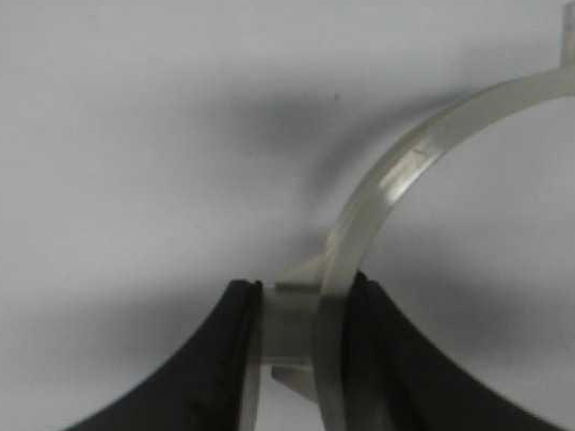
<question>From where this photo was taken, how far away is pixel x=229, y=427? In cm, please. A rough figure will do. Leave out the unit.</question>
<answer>8</answer>
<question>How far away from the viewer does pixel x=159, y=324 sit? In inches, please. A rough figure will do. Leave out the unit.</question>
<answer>7</answer>
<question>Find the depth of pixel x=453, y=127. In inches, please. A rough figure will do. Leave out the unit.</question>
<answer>5</answer>
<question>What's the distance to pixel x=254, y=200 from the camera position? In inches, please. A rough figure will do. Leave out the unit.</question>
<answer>7</answer>
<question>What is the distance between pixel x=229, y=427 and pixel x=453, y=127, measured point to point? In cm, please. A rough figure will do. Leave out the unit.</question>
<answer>8</answer>
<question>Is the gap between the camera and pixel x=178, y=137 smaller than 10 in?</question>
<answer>yes</answer>
